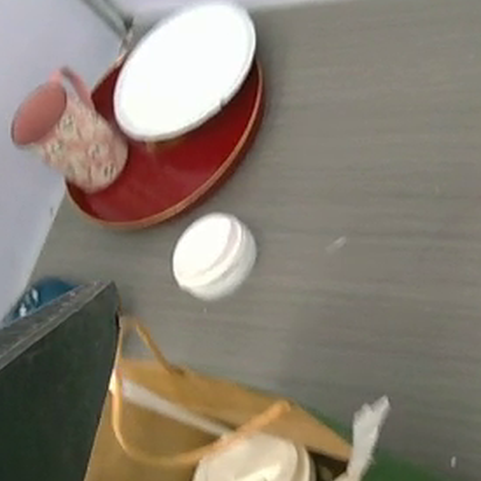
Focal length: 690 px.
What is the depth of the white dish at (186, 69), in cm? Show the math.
Physical size ≈ 20.8 cm
Edges: (121, 127), (247, 13)
Size in the image = √((247 − 121)² + (127 − 13)²) = 170 px
Distance from the camera = focal length × physical size / size in the image = 690 × 20.8 / 170 = 84.4 cm
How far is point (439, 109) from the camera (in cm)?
70.6
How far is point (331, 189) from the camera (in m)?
0.721
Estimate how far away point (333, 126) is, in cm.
75.7
